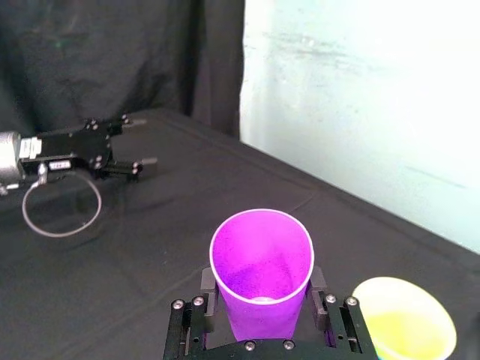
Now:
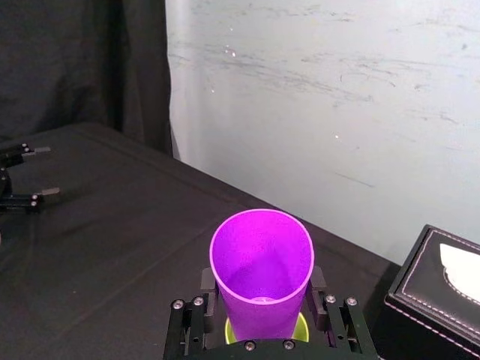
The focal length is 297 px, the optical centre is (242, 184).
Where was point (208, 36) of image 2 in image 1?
[285, 24]
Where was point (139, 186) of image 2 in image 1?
[217, 169]
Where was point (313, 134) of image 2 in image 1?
[394, 127]
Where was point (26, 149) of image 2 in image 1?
[126, 121]
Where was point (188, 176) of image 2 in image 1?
[264, 162]
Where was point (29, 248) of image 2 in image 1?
[120, 218]
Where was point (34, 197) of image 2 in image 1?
[134, 165]
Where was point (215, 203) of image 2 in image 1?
[295, 190]
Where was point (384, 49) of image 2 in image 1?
out of view
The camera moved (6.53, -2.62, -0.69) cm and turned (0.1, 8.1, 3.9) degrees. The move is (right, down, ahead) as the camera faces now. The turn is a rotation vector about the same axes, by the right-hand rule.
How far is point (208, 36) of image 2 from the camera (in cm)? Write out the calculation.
Same point in image 1: (285, 24)
Lens distortion: small
Corrected for the turn = (285, 24) rotated by (-0.1, -8.1, -3.9) degrees = (232, 25)
Disparity in x = 232 - 208 = 24 px
Pixels from centre = 232 - 242 = -10 px
Depth = (focal length * move right - pixels from centre * move ahead) / disparity = (297 * 6.53 - (-10) * (-0.69)) / 24 = (1939.41 - 6.9) / 24 = 1932.51 / 24 = 80.5 cm
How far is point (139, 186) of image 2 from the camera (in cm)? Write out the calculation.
Same point in image 1: (217, 169)
Lens distortion: small
Corrected for the turn = (217, 169) rotated by (-0.1, -8.1, -3.9) degrees = (173, 172)
Disparity in x = 173 - 139 = 34 px
Pixels from centre = 173 - 242 = -69 px
Depth = (focal length * move right - pixels from centre * move ahead) / disparity = (297 * 6.53 - (-69) * (-0.69)) / 34 = (1939.41 - 47.61) / 34 = 1891.8 / 34 = 55.6 cm
